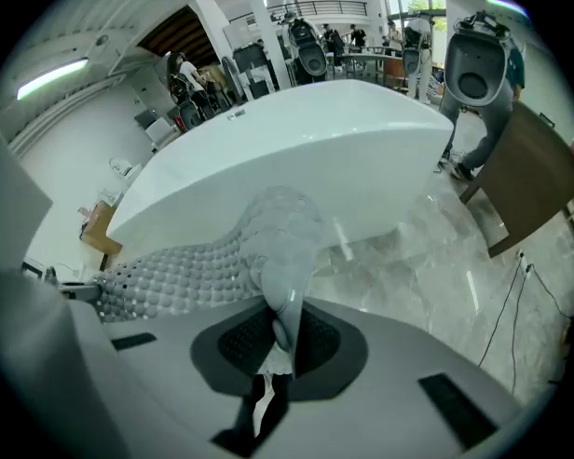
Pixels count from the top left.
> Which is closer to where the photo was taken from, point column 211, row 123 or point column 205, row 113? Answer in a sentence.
In the depth comparison of point column 211, row 123 and point column 205, row 113, the closer one is point column 211, row 123.
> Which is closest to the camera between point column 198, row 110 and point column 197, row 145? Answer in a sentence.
Checking point column 198, row 110 against point column 197, row 145, the one with less depth is point column 197, row 145.
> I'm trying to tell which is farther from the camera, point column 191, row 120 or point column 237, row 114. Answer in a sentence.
Of the pair point column 191, row 120 and point column 237, row 114, the one farther out is point column 191, row 120.
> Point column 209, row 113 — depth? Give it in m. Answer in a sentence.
The distance from the camera to point column 209, row 113 is 1.56 metres.
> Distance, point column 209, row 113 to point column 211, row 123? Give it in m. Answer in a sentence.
Point column 209, row 113 and point column 211, row 123 are 1.61 metres apart.
